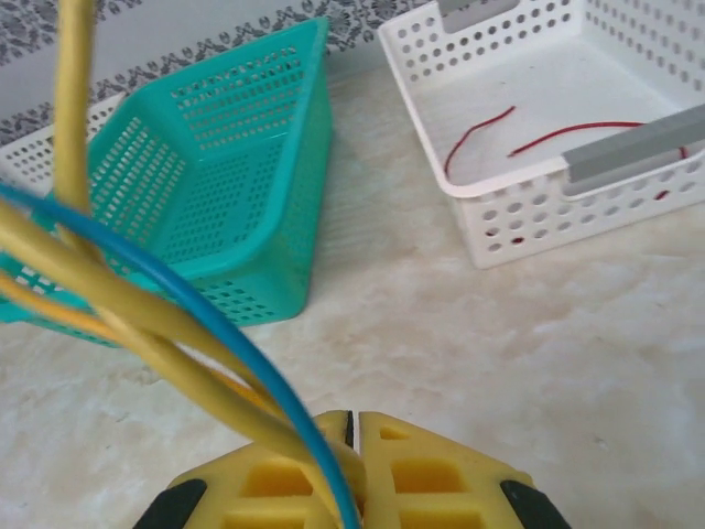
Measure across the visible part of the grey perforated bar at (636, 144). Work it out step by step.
True span ≈ 1.6 cm
Edge pixels: (632, 130), (642, 159)
Span in pixels = sqrt((642 - 632)^2 + (159 - 130)^2) = 31 px
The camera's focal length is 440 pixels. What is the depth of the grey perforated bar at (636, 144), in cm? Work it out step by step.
Depth = focal length * true span / span in pixels = 440 * 1.6 / 31 = 22.7 cm
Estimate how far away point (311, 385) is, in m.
0.289
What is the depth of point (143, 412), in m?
0.326
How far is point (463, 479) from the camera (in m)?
0.064
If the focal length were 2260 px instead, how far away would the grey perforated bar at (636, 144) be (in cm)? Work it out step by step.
Depth = focal length * true span / span in pixels = 2260 * 1.6 / 31 = 116.6 cm
